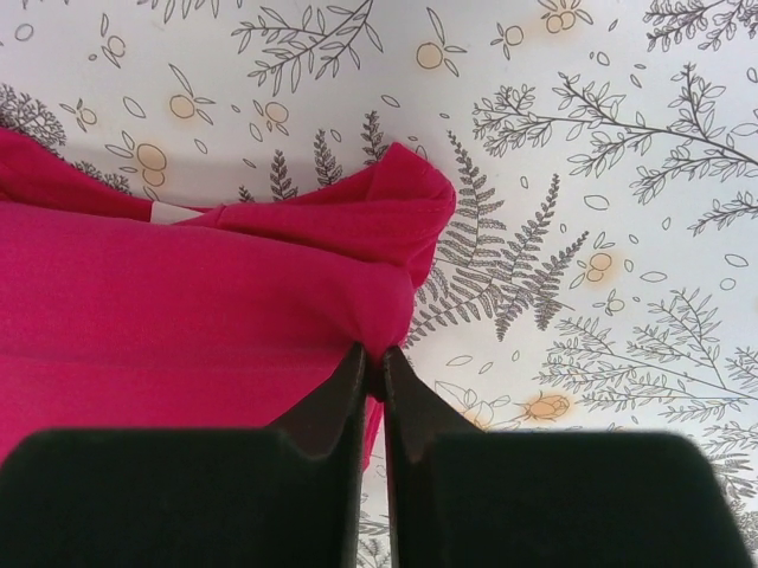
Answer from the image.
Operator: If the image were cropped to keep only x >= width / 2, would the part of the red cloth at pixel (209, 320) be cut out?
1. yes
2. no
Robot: 1.
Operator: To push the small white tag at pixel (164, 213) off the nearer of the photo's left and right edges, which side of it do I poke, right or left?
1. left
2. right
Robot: 2.
